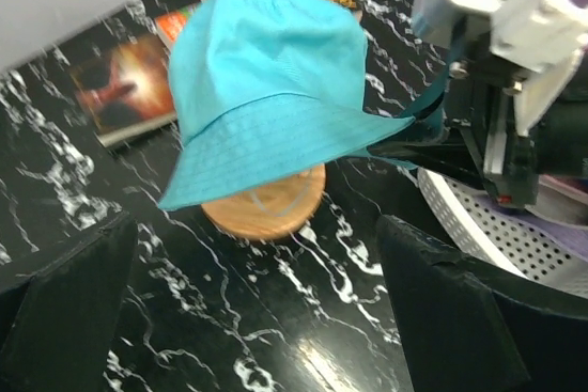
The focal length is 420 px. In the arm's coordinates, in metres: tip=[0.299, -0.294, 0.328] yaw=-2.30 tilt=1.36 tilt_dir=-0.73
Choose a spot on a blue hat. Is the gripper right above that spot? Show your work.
Blue hat: pixel (266, 72)
Where the gripper would land: (258, 332)
Offset right in the image ≈ 0.005 m
Offset up in the image ≈ 0.119 m
Image right, in the arm's axes = (cos(yaw), sin(yaw)) = (cos(-2.30), sin(-2.30)) = (-0.666, -0.746)
Image up, in the arm's axes = (-sin(yaw), cos(yaw)) = (0.746, -0.666)
Move = offset right · image right + offset up · image up = 0.005 · (-0.666, -0.746) + 0.119 · (0.746, -0.666) = (0.085, -0.083) m
Target = tip + move = (0.299, -0.294) + (0.085, -0.083) = (0.384, -0.377) m
Distance to move = √(0.085² + (-0.083)²) = 0.119 m
Lined up (within 0.02 m)? 0.119 ≥ 0.02, so no
